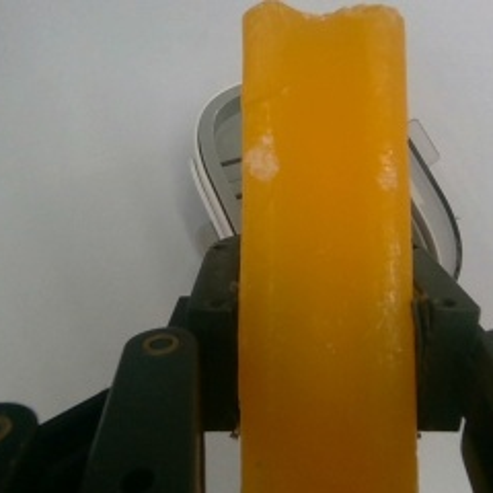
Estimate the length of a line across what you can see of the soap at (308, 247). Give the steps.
True span: about 2.9 cm
Opposite edges: (241, 247), (409, 247)
Span in the image = 409 - 241 = 168 px
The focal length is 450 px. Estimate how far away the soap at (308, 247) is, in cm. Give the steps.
Distance from the camera = focal length * true span / span in the image = 450 * 2.9 / 168 = 7.8 cm
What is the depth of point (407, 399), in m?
0.074
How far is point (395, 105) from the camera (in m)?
0.079
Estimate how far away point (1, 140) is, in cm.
23.3
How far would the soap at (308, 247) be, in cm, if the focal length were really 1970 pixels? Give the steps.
Distance from the camera = focal length * true span / span in the image = 1970 * 2.9 / 168 = 34.0 cm
